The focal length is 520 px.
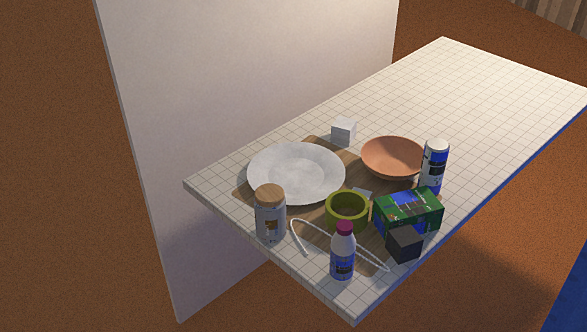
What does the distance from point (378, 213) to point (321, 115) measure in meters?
0.452

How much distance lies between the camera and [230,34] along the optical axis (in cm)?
141.3

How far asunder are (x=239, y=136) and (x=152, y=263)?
775 mm

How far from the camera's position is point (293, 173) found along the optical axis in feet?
4.089

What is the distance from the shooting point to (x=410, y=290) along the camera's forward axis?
1965mm

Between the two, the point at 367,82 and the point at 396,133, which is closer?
the point at 396,133

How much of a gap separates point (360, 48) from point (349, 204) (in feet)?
2.942

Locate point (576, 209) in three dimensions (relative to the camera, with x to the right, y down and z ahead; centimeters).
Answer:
(125.6, 19.5, 229.4)

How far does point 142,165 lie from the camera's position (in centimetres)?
140.2

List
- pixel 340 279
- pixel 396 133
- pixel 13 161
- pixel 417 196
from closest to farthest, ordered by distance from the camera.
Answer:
pixel 340 279 < pixel 417 196 < pixel 396 133 < pixel 13 161

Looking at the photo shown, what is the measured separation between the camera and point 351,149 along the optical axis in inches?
52.14

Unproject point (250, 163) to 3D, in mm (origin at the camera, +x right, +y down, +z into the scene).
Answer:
(-103, -6, 1256)

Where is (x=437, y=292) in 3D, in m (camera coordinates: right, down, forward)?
(0.545, 0.479, 1.959)

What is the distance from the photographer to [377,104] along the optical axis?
1.490m

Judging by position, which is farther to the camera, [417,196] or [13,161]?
[13,161]

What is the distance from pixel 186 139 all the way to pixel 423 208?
0.724 metres

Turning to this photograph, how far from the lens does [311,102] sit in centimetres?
181.0

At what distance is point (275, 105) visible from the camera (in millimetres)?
1681

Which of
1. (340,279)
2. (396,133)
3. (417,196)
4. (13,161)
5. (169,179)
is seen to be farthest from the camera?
(13,161)

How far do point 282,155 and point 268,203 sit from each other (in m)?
0.306

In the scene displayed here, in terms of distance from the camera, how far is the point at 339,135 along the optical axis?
1.325 m

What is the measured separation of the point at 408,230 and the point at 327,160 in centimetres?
31.6
